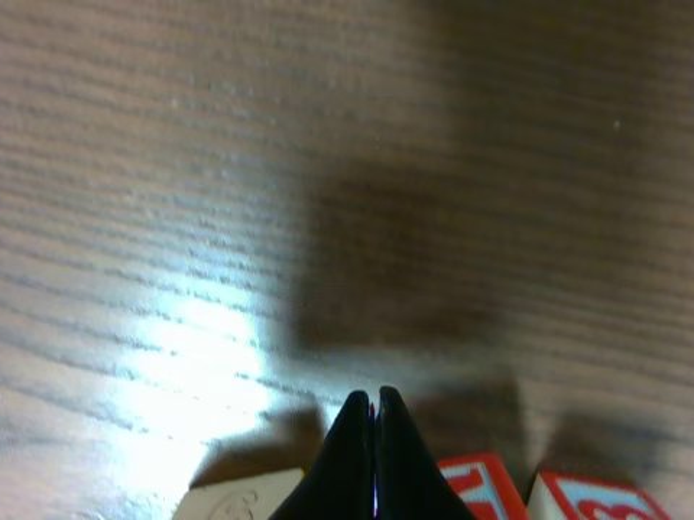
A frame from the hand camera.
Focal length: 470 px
The surface at (349, 184) and the surface at (447, 58) sit about 3.6 centimeters from each other.
From the look of it, the surface at (91, 98) is 10.6 centimeters from the camera.
In the depth comparison of the surface at (276, 36) and the surface at (388, 455), the closer one is the surface at (388, 455).
Measured point to point, the surface at (269, 419) and the surface at (276, 36) are 9.0 centimeters apart.
The surface at (269, 419) lies at roughly 11.8 centimeters from the camera.
The straight-line distance between the surface at (91, 98) and the surface at (388, 455) is 9.8 centimeters.
From where the picture was taken, the surface at (281, 265) is about 11.1 centimeters away.
